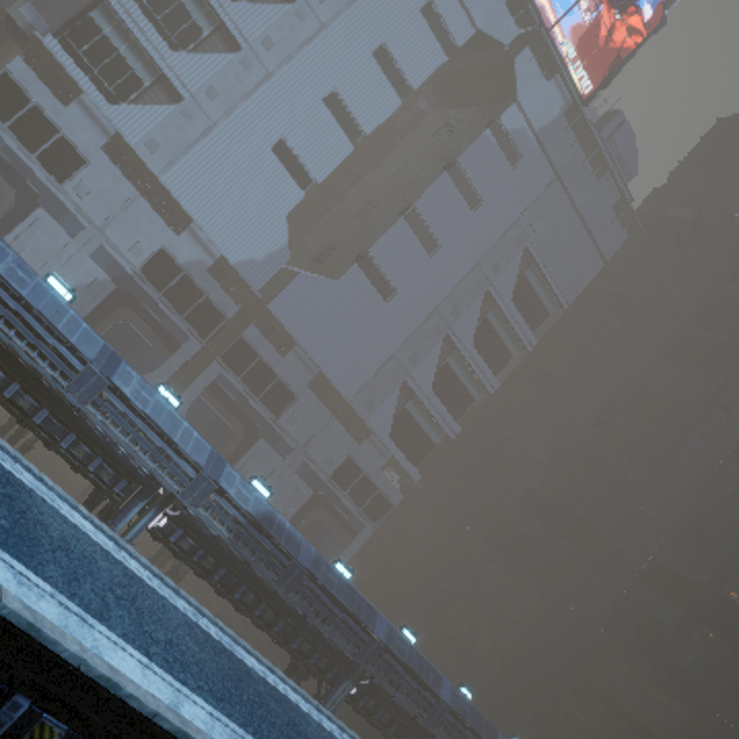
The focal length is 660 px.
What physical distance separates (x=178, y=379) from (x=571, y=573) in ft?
117

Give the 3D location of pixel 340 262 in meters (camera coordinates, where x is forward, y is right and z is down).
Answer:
(57.48, -2.73, -9.59)

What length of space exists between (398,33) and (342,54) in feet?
18.5

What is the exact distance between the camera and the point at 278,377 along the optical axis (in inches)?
2165

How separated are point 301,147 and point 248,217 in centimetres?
715

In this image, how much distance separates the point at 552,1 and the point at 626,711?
189 ft

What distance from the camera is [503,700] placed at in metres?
58.1

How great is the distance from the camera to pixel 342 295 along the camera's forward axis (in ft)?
184

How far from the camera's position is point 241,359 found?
52.9m

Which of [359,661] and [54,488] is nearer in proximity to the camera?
[54,488]

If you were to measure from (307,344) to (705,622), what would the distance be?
33180 mm

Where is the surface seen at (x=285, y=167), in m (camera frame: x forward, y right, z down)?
(50.30, -6.76, -16.12)

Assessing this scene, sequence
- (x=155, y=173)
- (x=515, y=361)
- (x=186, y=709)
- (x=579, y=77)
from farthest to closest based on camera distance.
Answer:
(x=515, y=361) > (x=579, y=77) > (x=155, y=173) > (x=186, y=709)

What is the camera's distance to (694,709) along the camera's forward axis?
2039 inches

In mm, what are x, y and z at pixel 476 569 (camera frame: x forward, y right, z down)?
(66645, 9143, 17733)

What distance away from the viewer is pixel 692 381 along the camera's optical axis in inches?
2688

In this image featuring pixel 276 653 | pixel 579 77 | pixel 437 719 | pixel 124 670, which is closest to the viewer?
pixel 124 670

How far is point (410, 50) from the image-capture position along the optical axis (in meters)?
53.2

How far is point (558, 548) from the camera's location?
200 feet

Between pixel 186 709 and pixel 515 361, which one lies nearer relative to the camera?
pixel 186 709

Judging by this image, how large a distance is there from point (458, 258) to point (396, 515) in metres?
29.4

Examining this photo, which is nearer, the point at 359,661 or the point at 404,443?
the point at 359,661

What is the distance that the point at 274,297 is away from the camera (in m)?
52.8
